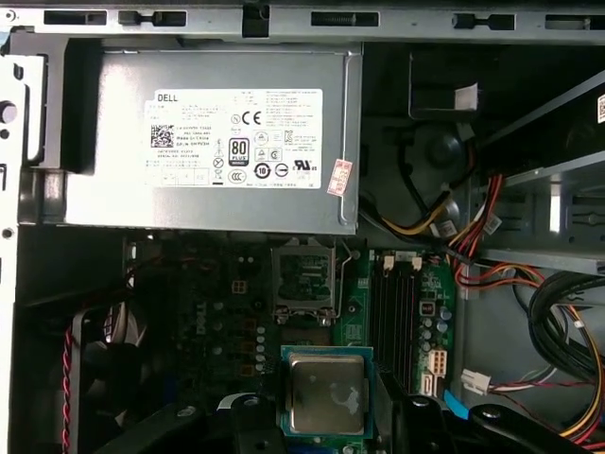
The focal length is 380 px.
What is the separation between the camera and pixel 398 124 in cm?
30.3

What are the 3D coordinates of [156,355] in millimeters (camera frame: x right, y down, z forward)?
(-99, 83, 252)

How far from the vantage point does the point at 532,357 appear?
302 mm

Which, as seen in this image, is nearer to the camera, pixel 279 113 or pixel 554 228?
pixel 279 113

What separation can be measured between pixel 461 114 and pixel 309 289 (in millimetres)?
178

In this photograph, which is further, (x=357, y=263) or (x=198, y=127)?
(x=357, y=263)

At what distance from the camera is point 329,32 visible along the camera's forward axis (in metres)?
0.149

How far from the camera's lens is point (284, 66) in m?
0.159

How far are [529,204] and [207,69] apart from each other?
10.38 inches

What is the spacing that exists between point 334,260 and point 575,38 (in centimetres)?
18.0

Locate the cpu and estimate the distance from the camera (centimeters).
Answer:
[323,392], 14.9 centimeters

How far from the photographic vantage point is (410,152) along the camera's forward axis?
30.5 cm

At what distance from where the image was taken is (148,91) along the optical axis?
0.162 m

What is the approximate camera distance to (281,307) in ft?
0.965

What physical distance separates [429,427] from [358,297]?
199 millimetres

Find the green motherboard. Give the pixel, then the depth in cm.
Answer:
(356,294), 29.6 cm

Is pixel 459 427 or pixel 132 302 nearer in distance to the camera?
pixel 459 427

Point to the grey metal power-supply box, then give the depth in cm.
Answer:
(208, 142), 16.1 cm

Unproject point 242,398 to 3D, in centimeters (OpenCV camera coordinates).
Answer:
(-1.9, 5.2, 11.5)

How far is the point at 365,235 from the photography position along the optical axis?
306 millimetres
